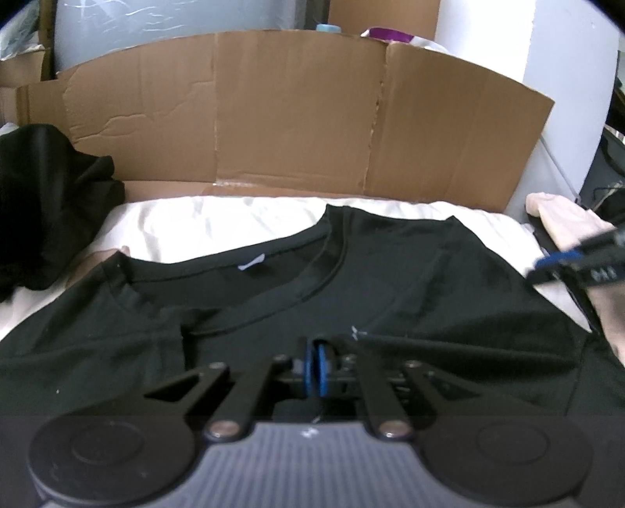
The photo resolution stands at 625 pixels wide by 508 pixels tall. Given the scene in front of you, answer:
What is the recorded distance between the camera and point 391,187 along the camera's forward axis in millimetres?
356

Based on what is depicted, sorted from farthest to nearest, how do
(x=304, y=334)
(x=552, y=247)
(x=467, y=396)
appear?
1. (x=552, y=247)
2. (x=304, y=334)
3. (x=467, y=396)

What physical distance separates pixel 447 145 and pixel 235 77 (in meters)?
0.267

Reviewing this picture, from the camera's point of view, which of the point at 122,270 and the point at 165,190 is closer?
the point at 122,270

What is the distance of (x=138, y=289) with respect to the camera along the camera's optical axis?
18.7cm

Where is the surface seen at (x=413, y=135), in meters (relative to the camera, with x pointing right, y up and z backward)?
(0.124, 0.163, -0.295)

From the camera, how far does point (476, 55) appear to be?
0.321m

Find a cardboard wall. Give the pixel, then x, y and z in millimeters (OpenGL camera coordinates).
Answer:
(292,117), at (-19, 194, -320)

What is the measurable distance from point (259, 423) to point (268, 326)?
12.2cm

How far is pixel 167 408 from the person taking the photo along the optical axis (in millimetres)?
62

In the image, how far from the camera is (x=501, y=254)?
0.272 metres

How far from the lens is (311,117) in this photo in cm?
32.0

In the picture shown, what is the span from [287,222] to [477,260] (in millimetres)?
194

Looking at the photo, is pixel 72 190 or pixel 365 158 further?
pixel 365 158

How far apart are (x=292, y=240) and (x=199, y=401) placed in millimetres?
193

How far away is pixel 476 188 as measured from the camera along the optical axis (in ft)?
1.038

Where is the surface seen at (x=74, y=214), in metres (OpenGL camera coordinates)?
(-0.222, 0.056, -0.202)

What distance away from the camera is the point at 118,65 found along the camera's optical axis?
0.264 meters

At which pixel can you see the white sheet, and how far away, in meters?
[215,222], 0.264 meters

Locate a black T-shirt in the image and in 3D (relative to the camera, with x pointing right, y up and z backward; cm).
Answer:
[391,281], at (6.5, -0.6, -22.0)
